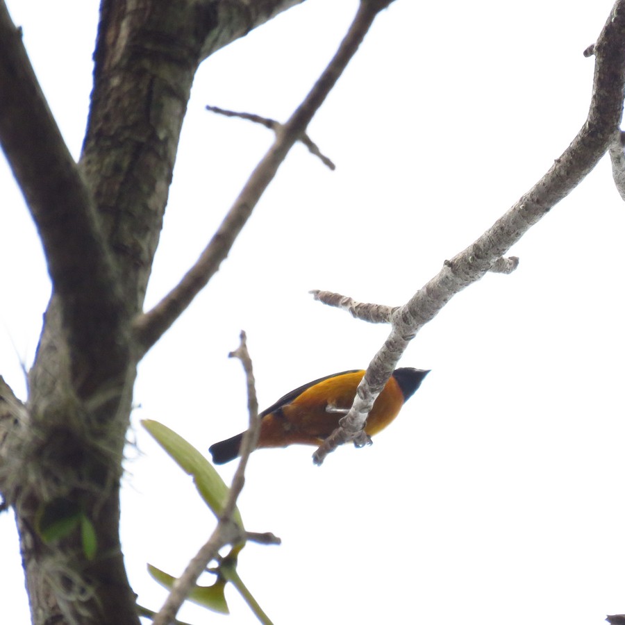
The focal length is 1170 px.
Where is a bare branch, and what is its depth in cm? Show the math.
Pixel: (276, 128)
Edge pixels: (205, 107), (334, 163)
Size in the image = √((334 − 205)² + (163 − 107)²) = 141 px
Physical size ≈ 6.3 cm
Distance = focal length × physical size ÷ size in the image = 1170 × 6.3 ÷ 141 = 52.3 cm
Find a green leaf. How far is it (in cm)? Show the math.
Pixel: (193, 467)
Edge pixels: (150, 419), (242, 528)
Size in the image = √((242 − 150)² + (528 − 419)²) = 143 px
Physical size ≈ 6.7 cm
Distance = focal length × physical size ÷ size in the image = 1170 × 6.7 ÷ 143 = 54.8 cm
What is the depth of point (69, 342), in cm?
47.2
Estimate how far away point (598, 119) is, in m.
0.77
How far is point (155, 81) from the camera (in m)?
0.54
